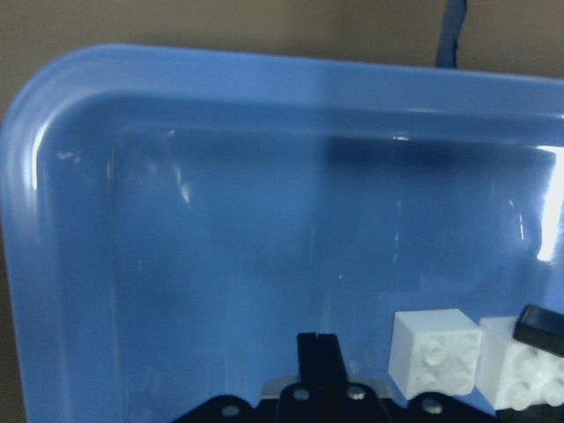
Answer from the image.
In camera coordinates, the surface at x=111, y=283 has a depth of sixteen centimetres.
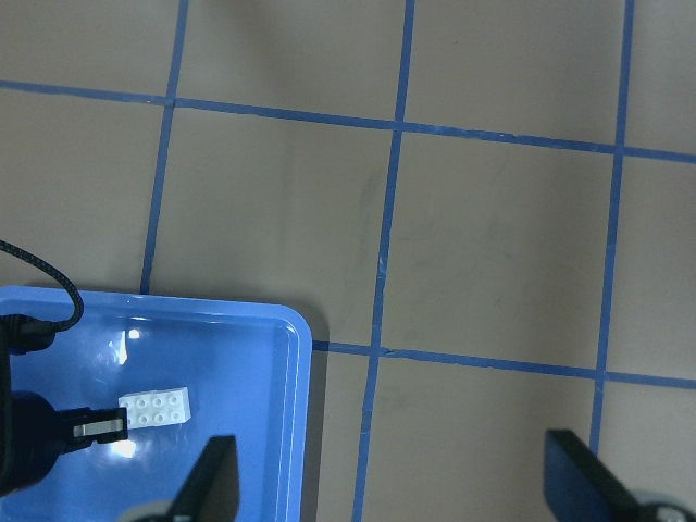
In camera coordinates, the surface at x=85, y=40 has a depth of fifty-four centimetres.
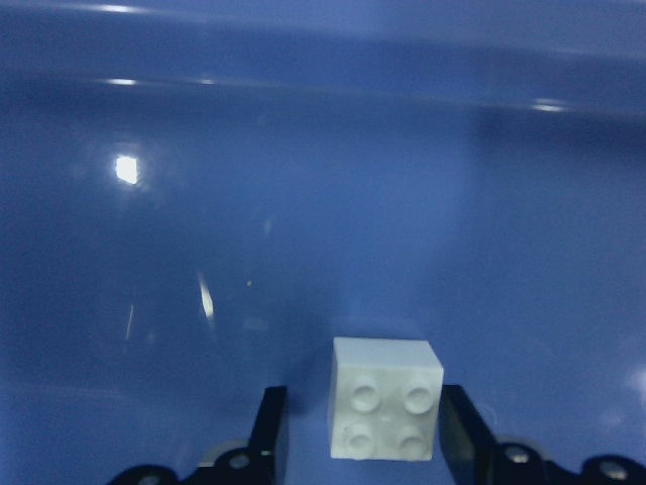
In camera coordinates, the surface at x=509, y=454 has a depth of eleven centimetres.
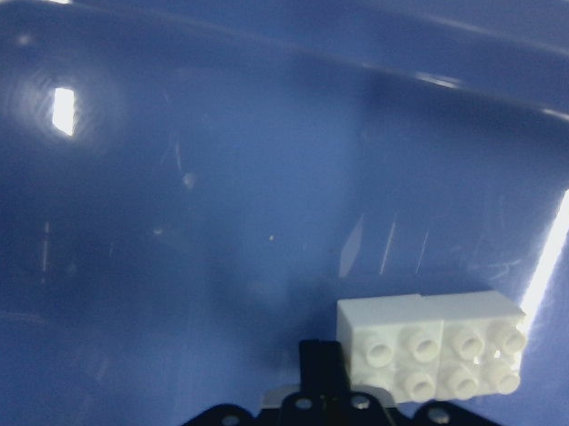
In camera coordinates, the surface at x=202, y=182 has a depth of fourteen centimetres.
